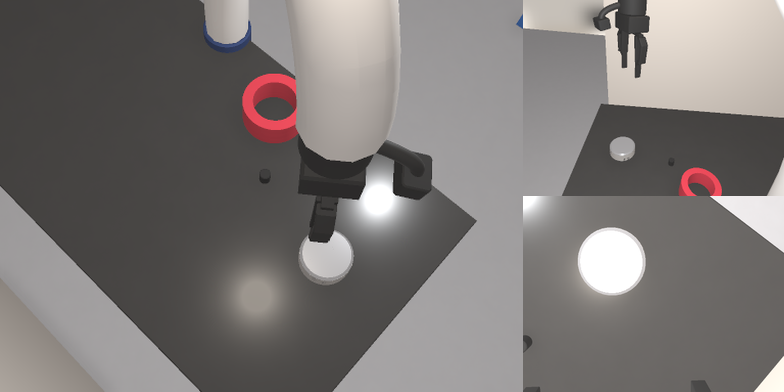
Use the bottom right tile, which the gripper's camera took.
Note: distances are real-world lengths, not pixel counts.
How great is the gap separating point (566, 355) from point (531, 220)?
0.632ft

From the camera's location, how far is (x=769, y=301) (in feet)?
1.393

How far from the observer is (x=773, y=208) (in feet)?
4.232

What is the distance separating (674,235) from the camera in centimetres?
40.2

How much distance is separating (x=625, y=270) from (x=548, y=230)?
0.119m

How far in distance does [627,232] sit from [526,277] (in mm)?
155

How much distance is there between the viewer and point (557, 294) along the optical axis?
16.18 inches

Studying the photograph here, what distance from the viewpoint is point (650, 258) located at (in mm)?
407

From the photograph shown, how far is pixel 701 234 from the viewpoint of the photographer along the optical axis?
0.404 metres

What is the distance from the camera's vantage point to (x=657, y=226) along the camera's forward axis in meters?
0.399

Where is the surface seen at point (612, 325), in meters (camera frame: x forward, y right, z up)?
(0.422, -0.058, -0.044)

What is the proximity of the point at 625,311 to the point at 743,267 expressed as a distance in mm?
174

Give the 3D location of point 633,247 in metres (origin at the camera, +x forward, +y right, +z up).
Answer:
(0.369, -0.025, 0.057)

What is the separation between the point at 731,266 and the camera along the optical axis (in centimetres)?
41.3

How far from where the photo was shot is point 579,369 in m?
0.432

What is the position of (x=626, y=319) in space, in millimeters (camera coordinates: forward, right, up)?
(421, -38, -36)
